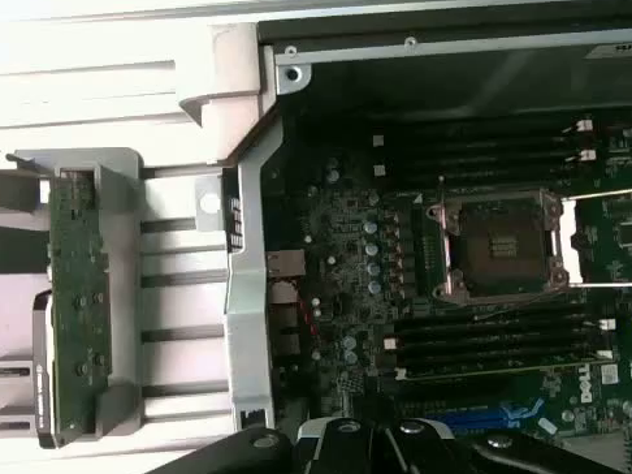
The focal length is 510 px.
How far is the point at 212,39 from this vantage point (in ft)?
0.70

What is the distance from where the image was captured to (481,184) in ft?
1.16

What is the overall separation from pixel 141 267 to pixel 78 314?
0.222ft

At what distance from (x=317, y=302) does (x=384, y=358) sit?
60 millimetres

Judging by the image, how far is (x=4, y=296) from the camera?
0.38 m

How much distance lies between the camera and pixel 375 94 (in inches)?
11.21

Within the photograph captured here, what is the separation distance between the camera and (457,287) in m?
0.35

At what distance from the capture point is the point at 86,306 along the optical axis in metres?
0.33

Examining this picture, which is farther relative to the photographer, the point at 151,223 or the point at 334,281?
the point at 151,223

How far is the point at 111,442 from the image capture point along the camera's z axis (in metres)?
0.38

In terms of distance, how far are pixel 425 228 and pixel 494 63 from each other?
0.14 m

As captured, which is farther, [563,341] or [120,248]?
[120,248]

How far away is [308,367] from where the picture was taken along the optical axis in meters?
0.35

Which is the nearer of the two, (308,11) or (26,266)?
(26,266)

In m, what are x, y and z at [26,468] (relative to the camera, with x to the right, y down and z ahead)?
(-0.209, 0.167, 0.378)

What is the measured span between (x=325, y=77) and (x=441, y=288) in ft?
0.60

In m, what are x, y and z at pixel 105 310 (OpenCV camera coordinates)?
(-0.142, 0.050, 0.354)
